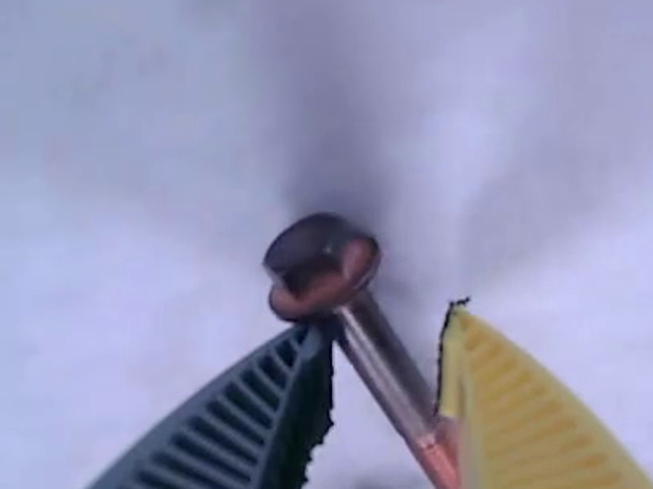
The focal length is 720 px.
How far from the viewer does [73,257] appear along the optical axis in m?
0.143

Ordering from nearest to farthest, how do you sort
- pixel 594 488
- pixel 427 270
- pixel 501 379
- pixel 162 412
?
pixel 594 488, pixel 501 379, pixel 427 270, pixel 162 412

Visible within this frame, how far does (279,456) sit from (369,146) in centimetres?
5.1

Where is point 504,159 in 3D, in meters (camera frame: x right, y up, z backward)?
(0.029, 0.014, -0.117)

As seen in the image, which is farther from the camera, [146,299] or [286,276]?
[146,299]

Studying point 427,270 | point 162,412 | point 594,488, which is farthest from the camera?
point 162,412

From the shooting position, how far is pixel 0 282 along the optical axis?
5.88 inches

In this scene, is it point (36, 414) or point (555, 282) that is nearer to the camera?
point (555, 282)

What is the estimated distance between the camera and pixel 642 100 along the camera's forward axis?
0.108 meters

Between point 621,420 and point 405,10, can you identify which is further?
point 621,420

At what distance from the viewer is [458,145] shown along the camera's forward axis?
0.117 meters

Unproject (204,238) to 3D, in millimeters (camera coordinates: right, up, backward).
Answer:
(-22, 1, -135)

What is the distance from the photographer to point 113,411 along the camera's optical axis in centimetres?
16.2

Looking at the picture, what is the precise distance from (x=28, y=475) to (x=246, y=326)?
74 millimetres

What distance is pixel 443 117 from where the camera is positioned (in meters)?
0.115

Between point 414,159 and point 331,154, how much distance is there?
14mm

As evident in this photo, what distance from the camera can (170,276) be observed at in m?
0.141

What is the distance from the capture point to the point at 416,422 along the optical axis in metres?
0.131

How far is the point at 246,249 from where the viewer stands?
13.5 centimetres

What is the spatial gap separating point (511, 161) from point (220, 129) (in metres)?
0.049

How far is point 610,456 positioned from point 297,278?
0.053 meters

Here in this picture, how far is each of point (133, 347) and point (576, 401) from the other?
0.295ft

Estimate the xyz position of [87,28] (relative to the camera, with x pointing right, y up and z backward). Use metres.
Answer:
(-0.038, 0.035, -0.119)
